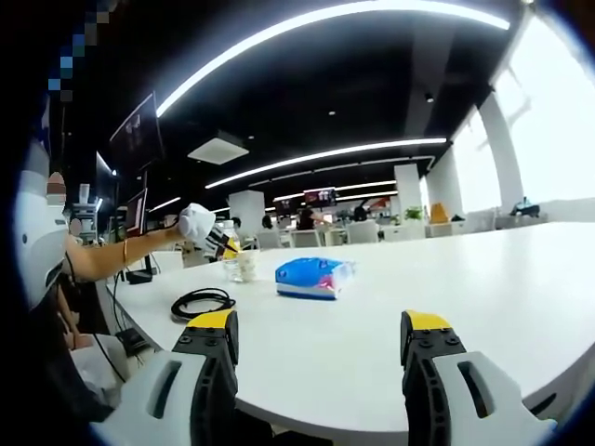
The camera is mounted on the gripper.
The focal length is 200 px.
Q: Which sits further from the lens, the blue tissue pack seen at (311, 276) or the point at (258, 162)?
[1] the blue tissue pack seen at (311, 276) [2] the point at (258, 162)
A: 2
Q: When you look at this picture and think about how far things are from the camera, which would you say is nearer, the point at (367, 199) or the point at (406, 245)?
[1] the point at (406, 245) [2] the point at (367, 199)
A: 1
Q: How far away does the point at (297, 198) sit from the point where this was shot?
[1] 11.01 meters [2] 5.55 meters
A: 2
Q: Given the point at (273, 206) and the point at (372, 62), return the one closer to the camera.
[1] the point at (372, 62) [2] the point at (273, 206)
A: 1
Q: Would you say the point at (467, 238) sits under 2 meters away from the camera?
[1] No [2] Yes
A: 2
